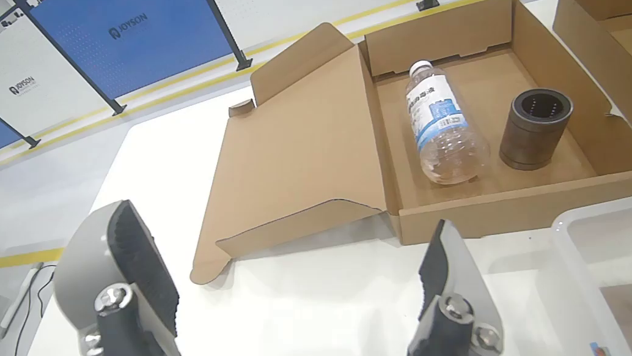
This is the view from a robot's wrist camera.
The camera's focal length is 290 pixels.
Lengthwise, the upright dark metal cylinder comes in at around 3.3 inches.
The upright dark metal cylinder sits 10.3 inches from the camera.
